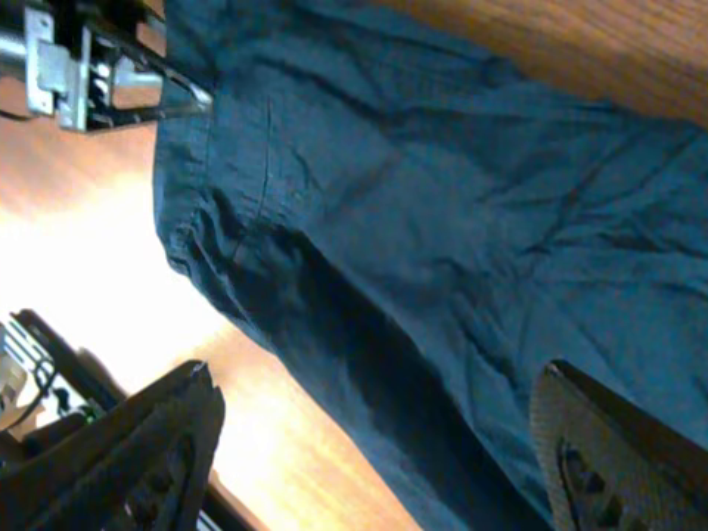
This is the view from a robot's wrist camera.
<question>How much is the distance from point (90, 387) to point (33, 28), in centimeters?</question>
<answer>42.0 centimeters.</answer>
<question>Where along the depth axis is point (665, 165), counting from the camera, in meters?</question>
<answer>0.222 meters.</answer>
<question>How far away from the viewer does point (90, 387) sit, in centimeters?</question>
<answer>56.3 centimeters.</answer>
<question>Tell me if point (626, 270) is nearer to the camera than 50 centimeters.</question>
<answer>Yep.</answer>
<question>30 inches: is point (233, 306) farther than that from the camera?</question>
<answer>Nope.</answer>
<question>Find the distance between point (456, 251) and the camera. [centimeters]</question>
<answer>29.8 centimeters.</answer>
